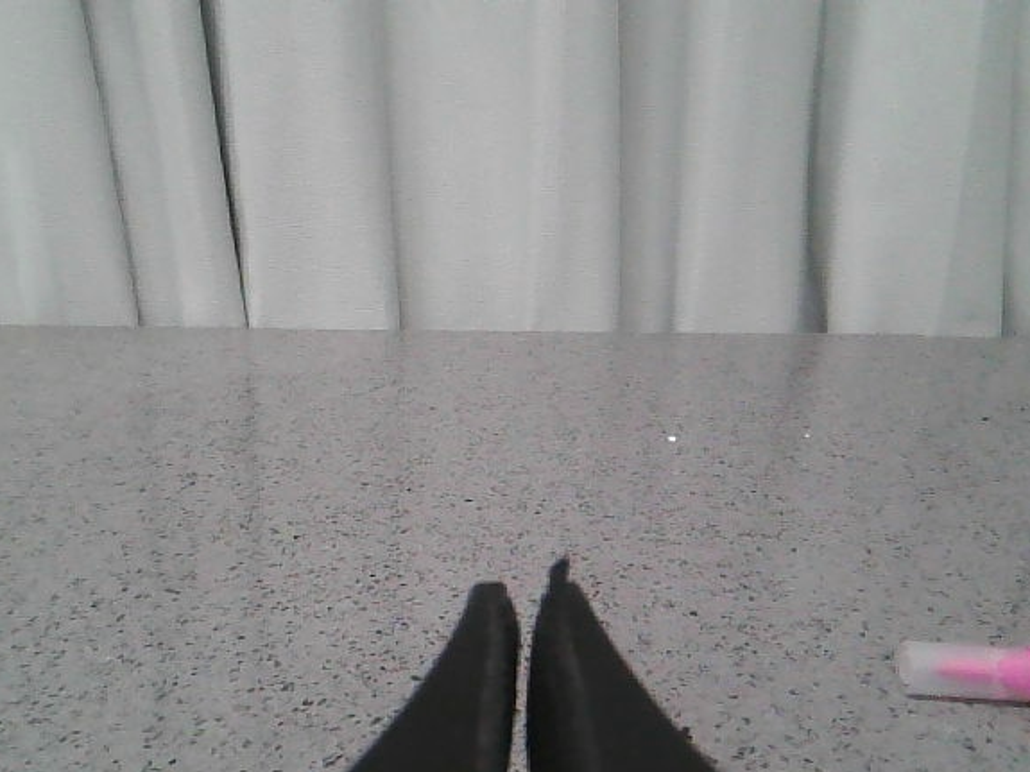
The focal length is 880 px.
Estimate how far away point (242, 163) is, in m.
0.588
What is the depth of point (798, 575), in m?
0.329
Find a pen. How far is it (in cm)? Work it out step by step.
Location: (1002, 674)
Endpoints: (997, 700), (1000, 646)
Span in the image = sqrt((1000 - 997)**2 + (700 - 646)**2) = 54 px
Physical span ~ 1.6 cm
Depth = focal length * physical span / span in the image = 880 * 1.6 / 54 = 26.1 cm
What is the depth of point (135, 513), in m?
0.369
